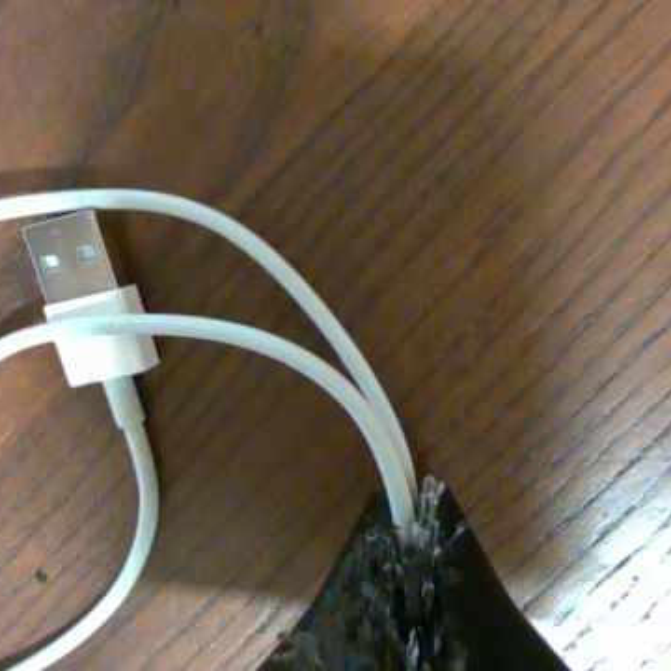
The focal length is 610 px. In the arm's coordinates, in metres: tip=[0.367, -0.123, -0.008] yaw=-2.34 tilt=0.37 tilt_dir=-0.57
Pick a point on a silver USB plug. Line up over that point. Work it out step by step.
Silver USB plug: at (66, 248)
Spot straight below the gripper: (398, 549)
Gap right in the picture ≈ -0.052 m
Gap up in the picture ≈ 0.048 m
Picture right, in the arm's axes = (cos(yaw), sin(yaw)) = (cos(-2.34), sin(-2.34)) = (-0.696, -0.718)
Picture up, in the arm's axes = (-sin(yaw), cos(yaw)) = (0.718, -0.696)
Move = gap right * picture right + gap up * picture up = -0.052 * (-0.696, -0.718) + 0.048 * (0.718, -0.696) = (0.071, 0.004) m
Target = tip + move = (0.367, -0.123) + (0.071, 0.004) = (0.438, -0.119) m
Length of the move = sqrt(0.071^2 + 0.004^2) = 0.071 m
Lined up to begin with (within 0.02 m)? 0.071 >= 0.02, so no
